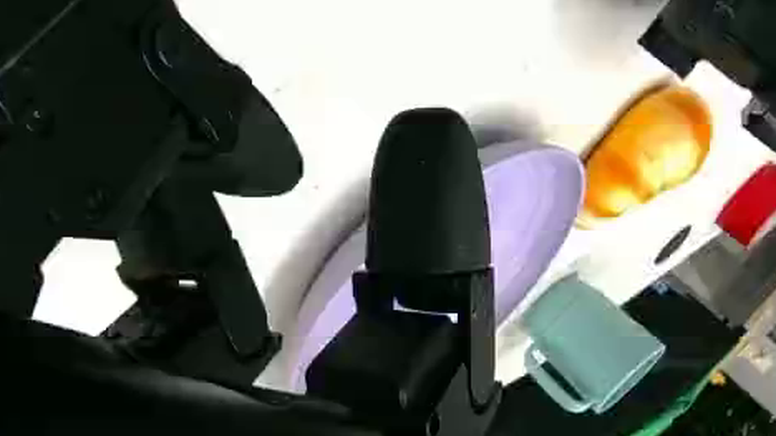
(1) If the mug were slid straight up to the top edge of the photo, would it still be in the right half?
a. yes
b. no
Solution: a. yes
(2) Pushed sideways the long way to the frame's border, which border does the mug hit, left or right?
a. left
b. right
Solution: a. left
